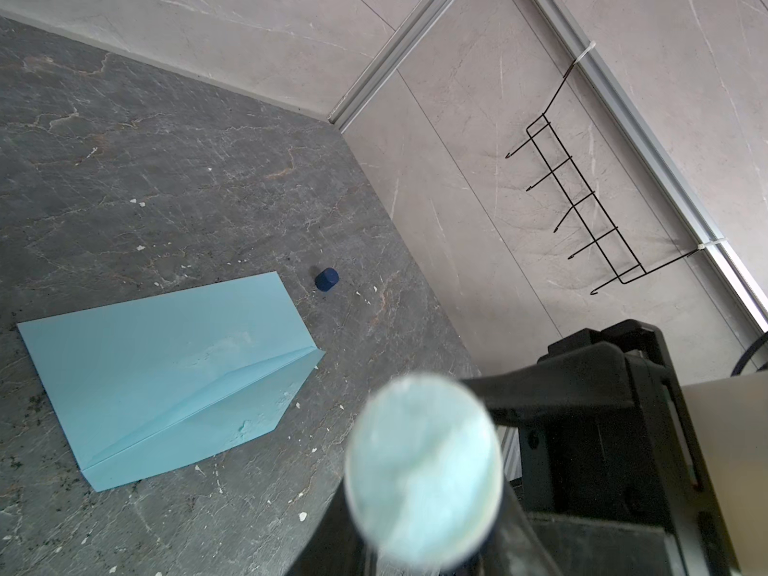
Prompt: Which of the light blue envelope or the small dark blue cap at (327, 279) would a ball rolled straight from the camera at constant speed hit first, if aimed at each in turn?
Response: the light blue envelope

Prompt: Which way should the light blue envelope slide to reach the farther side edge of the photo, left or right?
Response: right

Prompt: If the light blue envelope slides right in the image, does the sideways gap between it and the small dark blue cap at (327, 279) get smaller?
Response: yes

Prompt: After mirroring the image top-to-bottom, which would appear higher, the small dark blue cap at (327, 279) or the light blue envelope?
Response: the light blue envelope

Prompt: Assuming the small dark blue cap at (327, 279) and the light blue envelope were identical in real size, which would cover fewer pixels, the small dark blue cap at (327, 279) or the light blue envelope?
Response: the small dark blue cap

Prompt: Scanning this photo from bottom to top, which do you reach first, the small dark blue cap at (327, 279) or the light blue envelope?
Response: the light blue envelope

